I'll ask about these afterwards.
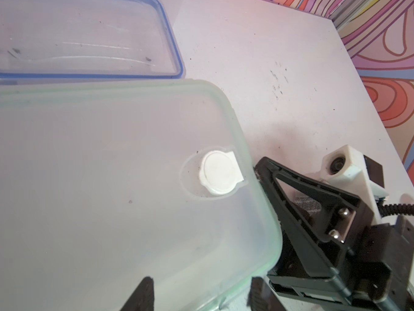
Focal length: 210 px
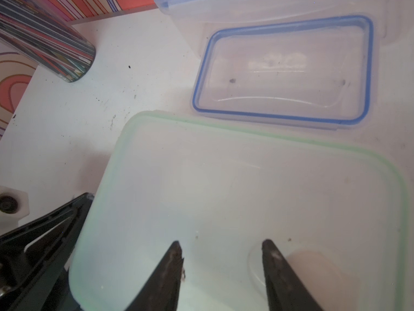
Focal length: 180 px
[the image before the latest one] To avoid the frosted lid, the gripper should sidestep right.
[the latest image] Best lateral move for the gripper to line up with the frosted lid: right.
